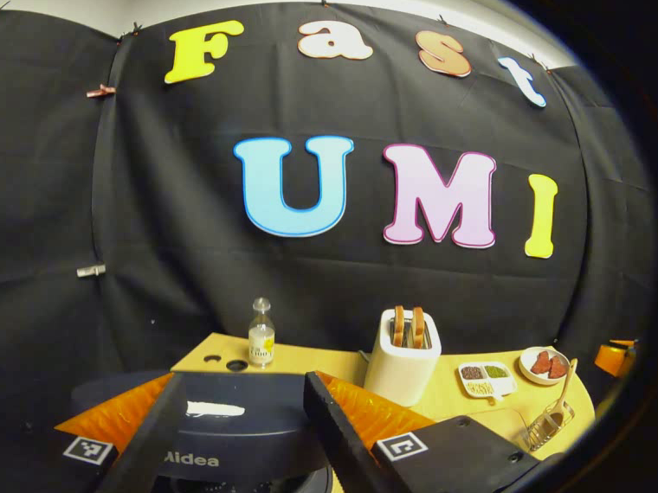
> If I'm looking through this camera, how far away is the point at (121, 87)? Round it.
around 66 cm
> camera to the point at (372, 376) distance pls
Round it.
around 51 cm
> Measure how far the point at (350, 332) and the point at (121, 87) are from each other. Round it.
around 130 cm
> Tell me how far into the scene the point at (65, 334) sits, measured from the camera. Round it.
around 52 cm
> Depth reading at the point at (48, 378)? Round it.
around 41 cm
